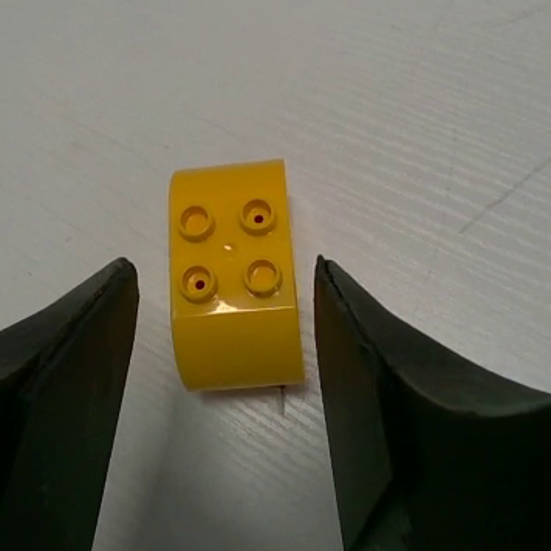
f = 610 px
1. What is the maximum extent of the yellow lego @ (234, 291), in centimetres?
5.8 cm
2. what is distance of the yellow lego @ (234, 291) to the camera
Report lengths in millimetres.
150 mm
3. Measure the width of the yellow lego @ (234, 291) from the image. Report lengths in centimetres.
3.1 cm
